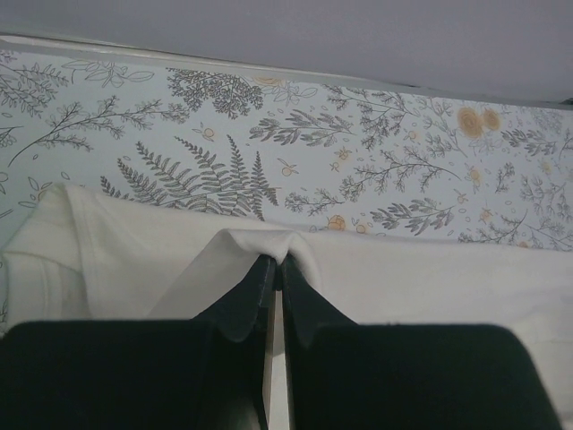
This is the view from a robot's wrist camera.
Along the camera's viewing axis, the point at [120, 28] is 26.3 cm out.
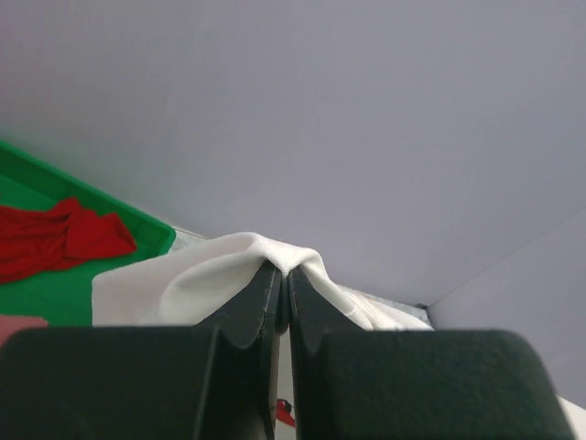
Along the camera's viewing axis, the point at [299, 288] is 10.5 cm out.
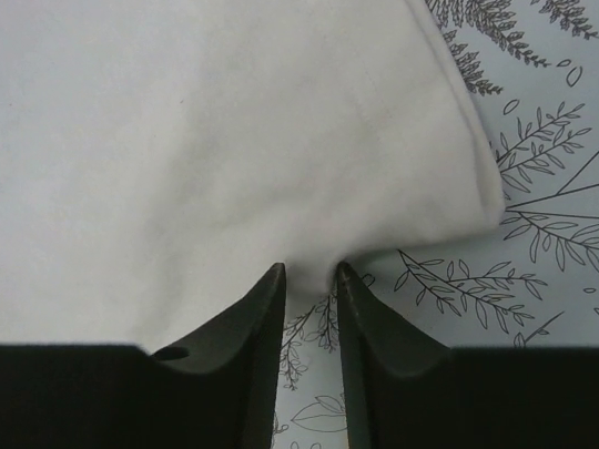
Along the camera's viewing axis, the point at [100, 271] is 19.2 cm out.
